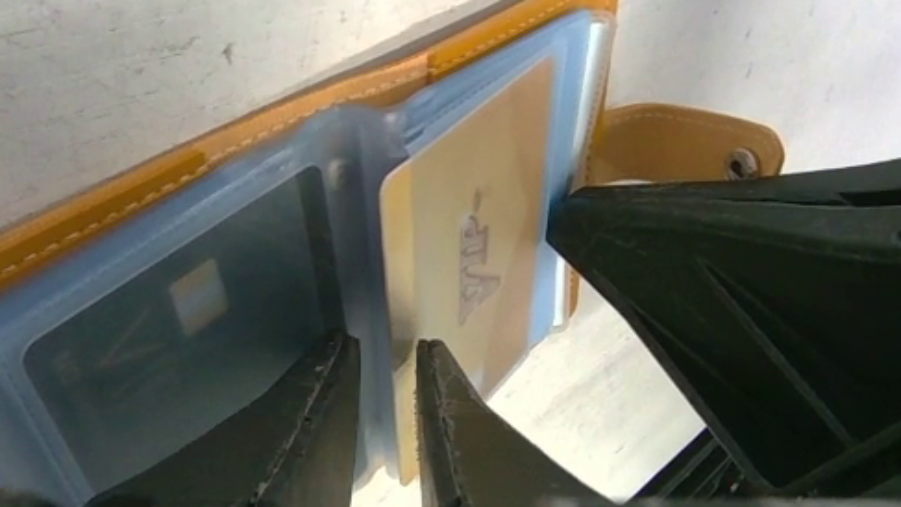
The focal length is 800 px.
(1) Find the distance between the gold credit card and the camera.
Solution: Approximately 0.157 m.
(2) distance camera the short tan strap
Solution: Close to 0.201 m.
